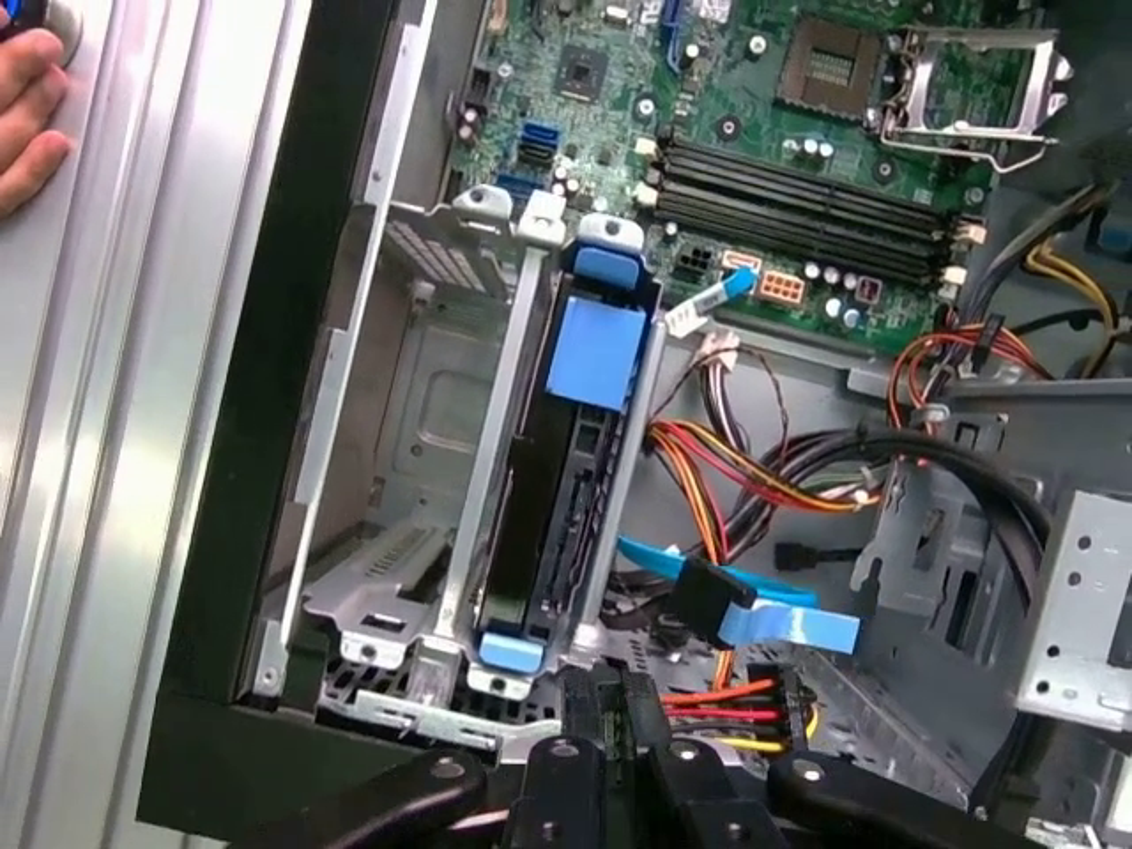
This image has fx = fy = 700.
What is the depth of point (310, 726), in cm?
17.4
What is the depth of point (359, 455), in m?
0.30
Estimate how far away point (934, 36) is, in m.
0.31
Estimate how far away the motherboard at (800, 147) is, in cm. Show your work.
Actual span ~ 24.4 cm
Opposite edges: (470, 80), (990, 187)
Apparent span = sqrt((990 - 470)**2 + (187 - 80)**2) = 531 px
Distance = focal length * actual span / apparent span = 700 * 24.4 / 531 = 32.2 cm
